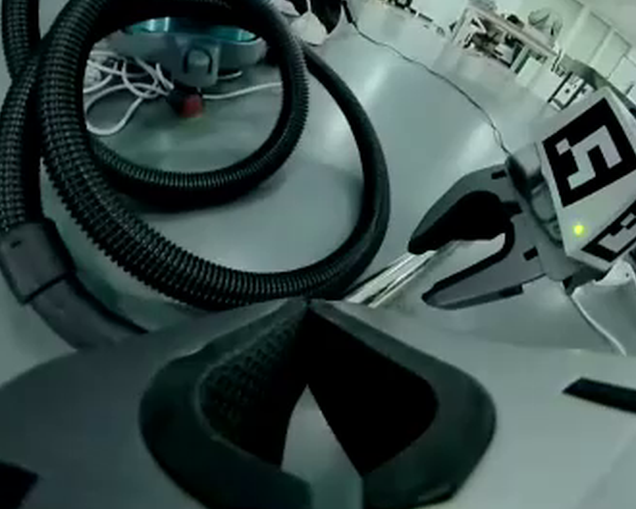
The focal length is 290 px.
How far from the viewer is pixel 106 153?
0.751 ft

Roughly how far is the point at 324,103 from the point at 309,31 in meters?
0.374

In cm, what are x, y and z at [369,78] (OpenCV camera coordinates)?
(16.8, -53.5, 77.9)

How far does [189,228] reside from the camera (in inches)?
12.58

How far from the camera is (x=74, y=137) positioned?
0.457ft

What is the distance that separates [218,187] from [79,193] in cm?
16.5

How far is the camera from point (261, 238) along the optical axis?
0.353m

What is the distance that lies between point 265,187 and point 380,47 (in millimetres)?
1147

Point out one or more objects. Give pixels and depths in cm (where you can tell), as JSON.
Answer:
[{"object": "white cord", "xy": [139, 85]}, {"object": "coil", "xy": [170, 155], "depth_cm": 34.6}]

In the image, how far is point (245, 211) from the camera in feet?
1.191

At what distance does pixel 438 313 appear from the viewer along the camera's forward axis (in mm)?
389

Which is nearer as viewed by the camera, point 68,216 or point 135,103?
point 68,216

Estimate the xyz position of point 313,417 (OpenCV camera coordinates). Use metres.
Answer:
(-0.003, 0.153, 0.275)

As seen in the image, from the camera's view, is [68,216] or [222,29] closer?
[68,216]

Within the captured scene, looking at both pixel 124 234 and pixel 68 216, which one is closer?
pixel 124 234

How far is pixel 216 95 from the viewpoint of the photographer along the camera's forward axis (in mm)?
431

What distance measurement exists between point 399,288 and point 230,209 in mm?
235

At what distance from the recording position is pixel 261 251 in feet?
1.125
